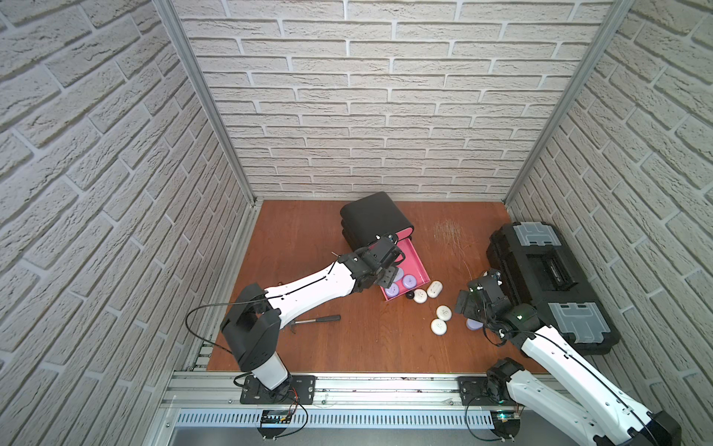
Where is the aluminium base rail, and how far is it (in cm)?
(397, 401), 74.5 cm
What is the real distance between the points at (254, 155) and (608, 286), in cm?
126.5
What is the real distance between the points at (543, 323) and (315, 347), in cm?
61.6
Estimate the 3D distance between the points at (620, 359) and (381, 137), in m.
0.981
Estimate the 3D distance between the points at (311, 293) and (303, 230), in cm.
65.0
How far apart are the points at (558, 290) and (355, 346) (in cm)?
62.0
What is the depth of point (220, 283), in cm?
101.6
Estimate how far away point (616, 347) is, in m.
0.726
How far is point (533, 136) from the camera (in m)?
1.016
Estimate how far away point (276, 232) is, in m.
1.109
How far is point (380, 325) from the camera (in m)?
0.876
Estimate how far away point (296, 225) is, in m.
1.160
